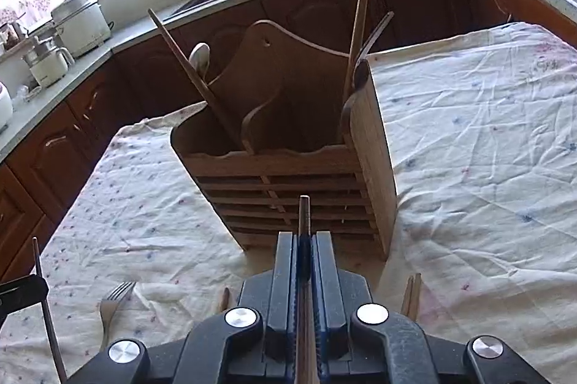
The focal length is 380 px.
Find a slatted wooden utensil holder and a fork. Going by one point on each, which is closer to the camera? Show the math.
Slatted wooden utensil holder: at (296, 76), depth ≈ 28.1 cm
Fork: at (108, 306), depth ≈ 32.2 cm
Compare the depths: 28.1 < 32.2
Closer: slatted wooden utensil holder
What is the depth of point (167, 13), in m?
1.57
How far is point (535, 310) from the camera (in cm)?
20.4
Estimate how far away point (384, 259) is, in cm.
28.9
